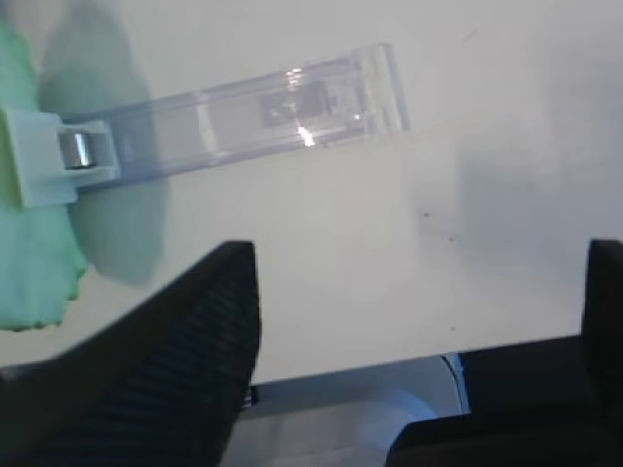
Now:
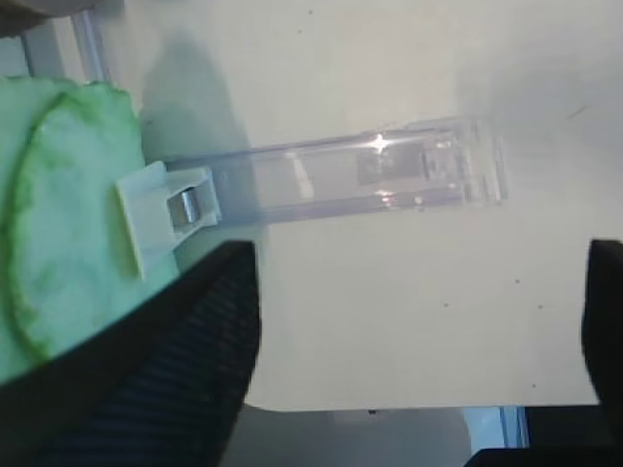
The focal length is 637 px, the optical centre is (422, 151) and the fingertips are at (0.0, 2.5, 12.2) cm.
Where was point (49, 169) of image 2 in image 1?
out of view
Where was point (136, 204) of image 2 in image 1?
[23, 137]
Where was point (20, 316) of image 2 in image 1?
out of view
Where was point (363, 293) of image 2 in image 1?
[268, 244]
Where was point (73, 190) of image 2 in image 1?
out of view
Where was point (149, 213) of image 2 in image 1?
[37, 147]
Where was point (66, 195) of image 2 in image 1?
out of view
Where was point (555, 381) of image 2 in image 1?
[477, 321]
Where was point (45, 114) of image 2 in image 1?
out of view
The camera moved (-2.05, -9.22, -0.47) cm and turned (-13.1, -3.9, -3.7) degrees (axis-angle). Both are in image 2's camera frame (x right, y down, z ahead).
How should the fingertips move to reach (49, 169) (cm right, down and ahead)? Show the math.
In image 1: out of view, so can't triangulate
Estimated depth ≈ 20.8 cm
Right of the camera = (x - centre x) * depth / focal length = (49 - 422) * 20.8 / 637 = -12.2 cm
Down from the camera = (y - centre y) * depth / focal length = (169 - 151) * 20.8 / 637 = 0.6 cm
From the fingertips = (right, down, depth) - fingertips = (-12.2, 0.6, 20.8) - (0.0, 2.5, 12.2) = (-12.2, -1.9, 8.6) cm
Would the fingertips close on that exact spot? no
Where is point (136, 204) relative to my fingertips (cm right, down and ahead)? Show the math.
In image 1: (23, 137)
Lens distortion: small
Corrected for the turn = (23, 137) rotated by (13.1, 3.9, 3.7) degrees = (75, -33)
Parallax in y = -33 - 204 = -237 px
Pixels from centre = -33 - 151 = -184 px
Depth = (focal length * move down - pixels from centre * move ahead) / parallax = (637 * (-9.22) - (-184) * (-0.47)) / (-237) = (-5873.14 - 86.48) / (-237) = -5959.62 / (-237) = 25.1 cm
Right of the camera = (x - centre x) * depth / focal length = (136 - 422) * 25.1 / 637 = -11.3 cm
Down from the camera = (y - centre y) * depth / focal length = (204 - 151) * 25.1 / 637 = 2.1 cm
From the fingertips = (right, down, depth) - fingertips = (-11.3, 2.1, 25.1) - (0.0, 2.5, 12.2) = (-11.3, -0.4, 12.9) cm
Would the fingertips close on that exact spot? no
